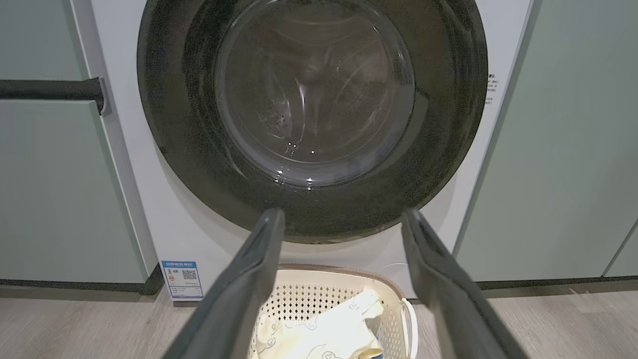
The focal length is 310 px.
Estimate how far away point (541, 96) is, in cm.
47.4
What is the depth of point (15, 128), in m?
0.443
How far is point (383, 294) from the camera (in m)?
0.567
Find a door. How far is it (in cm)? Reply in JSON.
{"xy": [314, 91], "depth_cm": 47.2}
